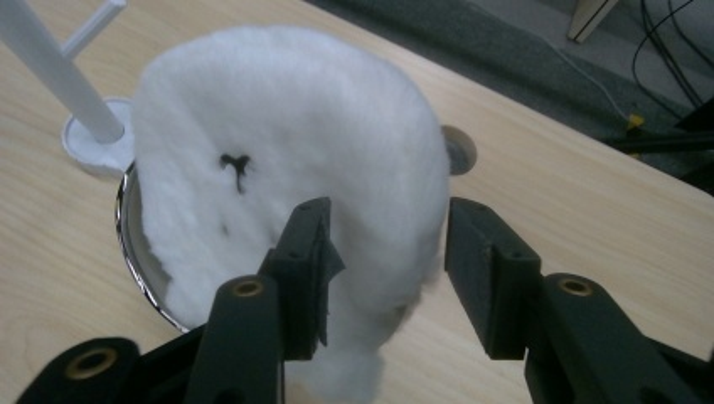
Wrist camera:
Of the point at (305, 322) and the metal-rimmed bowl @ (133, 253), the one sitting further away is the metal-rimmed bowl @ (133, 253).
The distance from the camera to the point at (152, 86) comes out to 14.0 cm.
Comparing the point at (85, 239) and the point at (374, 334), the more distant object is the point at (85, 239).
